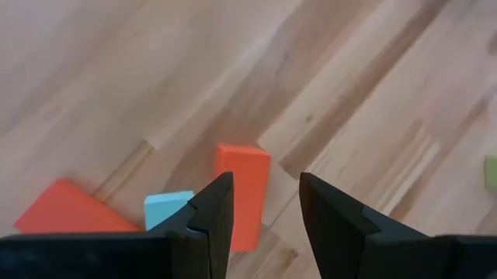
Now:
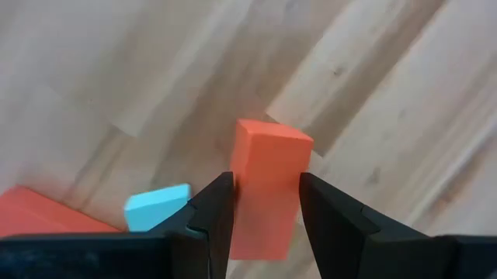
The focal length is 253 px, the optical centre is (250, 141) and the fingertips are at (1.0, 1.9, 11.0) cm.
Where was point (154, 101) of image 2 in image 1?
[176, 125]
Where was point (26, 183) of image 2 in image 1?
[70, 178]
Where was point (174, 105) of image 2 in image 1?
[191, 129]
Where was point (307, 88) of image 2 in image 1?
[287, 128]
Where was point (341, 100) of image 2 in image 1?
[311, 139]
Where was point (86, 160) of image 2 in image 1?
[117, 164]
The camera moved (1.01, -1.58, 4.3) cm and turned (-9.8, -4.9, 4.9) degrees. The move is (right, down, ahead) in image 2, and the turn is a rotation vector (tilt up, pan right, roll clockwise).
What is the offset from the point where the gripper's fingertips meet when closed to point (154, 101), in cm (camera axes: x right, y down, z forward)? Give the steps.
In image 1: (176, 125)
Lens distortion: small
With the camera's turn undone = (176, 125) rotated by (9.8, 4.9, -4.9) degrees = (195, 87)
Disparity in x = 195 - 154 = 41 px
Pixels from centre = 195 - 250 = -55 px
Depth = (focal length · move right - pixels from centre · move ahead) / disparity = (253 · 1.01 - (-55) · 4.3) / 41 = (255.53 - (-236.5)) / 41 = 492.03 / 41 = 12.0 cm
Right of the camera = (x - centre x) · depth / focal length = (154 - 250) · 12.0 / 253 = -4.6 cm
Down from the camera = (y - centre y) · depth / focal length = (101 - 141) · 12.0 / 253 = -1.9 cm
Offset = (right, down, depth) - fingertips = (-4.6, -1.9, 12.0) - (1.0, 1.9, 11.0) = (-5.6, -3.8, 1.0) cm
If I closed now, would that point be between the fingertips? no
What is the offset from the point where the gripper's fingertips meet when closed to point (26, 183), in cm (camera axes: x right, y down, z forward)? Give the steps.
In image 1: (70, 178)
Lens distortion: small
With the camera's turn undone = (70, 178) rotated by (9.8, 4.9, -4.9) degrees = (105, 147)
Disparity in x = 105 - 26 = 79 px
Pixels from centre = 105 - 250 = -145 px
Depth = (focal length · move right - pixels from centre · move ahead) / disparity = (253 · 1.01 - (-145) · 4.3) / 79 = (255.53 - (-623.5)) / 79 = 879.03 / 79 = 11.1 cm
Right of the camera ≈ -10.0 cm
Down from the camera ≈ 1.9 cm
Offset = (right, down, depth) - fingertips = (-10.0, 1.9, 11.1) - (1.0, 1.9, 11.0) = (-11.0, 0.0, 0.1) cm
If I closed now, would that point be between the fingertips? no
